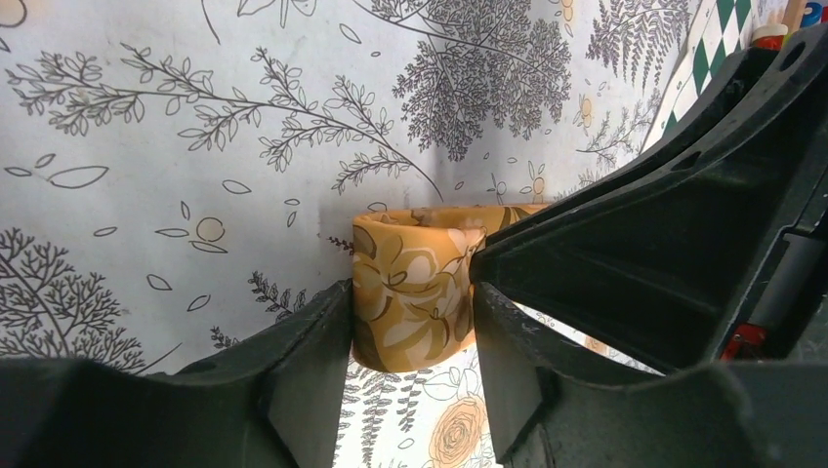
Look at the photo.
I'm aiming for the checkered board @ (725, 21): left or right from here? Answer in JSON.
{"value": "right"}
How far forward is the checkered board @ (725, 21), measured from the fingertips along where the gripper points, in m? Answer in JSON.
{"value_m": 0.303}
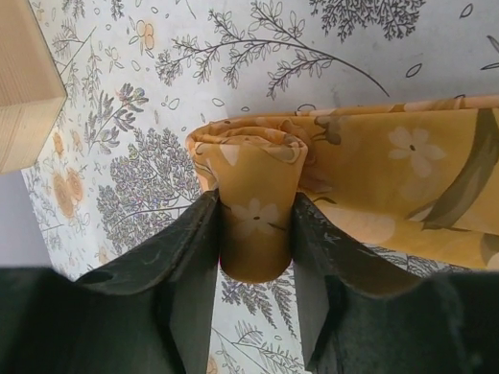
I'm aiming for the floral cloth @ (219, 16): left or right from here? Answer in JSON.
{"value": "left"}
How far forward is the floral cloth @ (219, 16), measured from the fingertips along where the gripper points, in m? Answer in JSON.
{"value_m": 0.075}
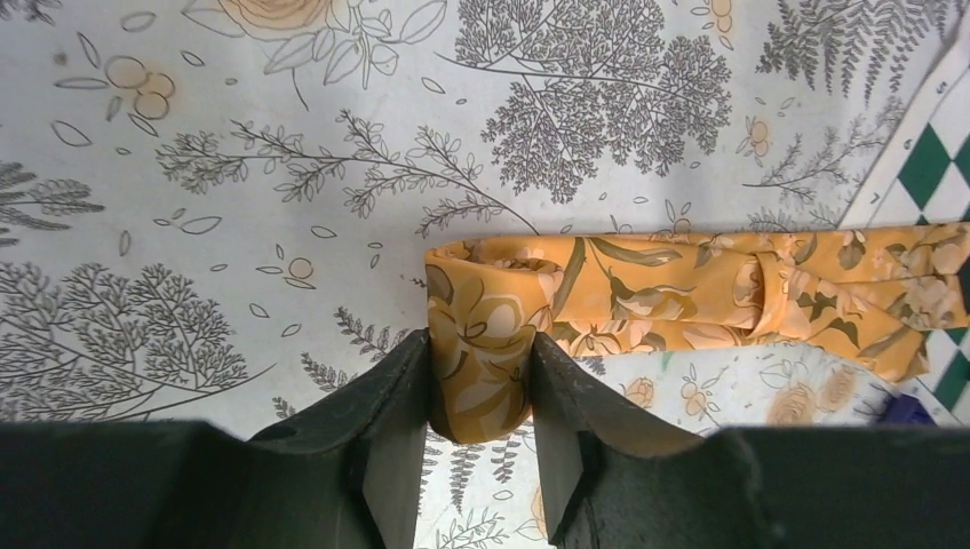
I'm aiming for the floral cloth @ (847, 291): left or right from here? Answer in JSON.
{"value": "right"}
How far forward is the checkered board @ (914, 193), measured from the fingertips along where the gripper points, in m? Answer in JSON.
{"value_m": 0.139}
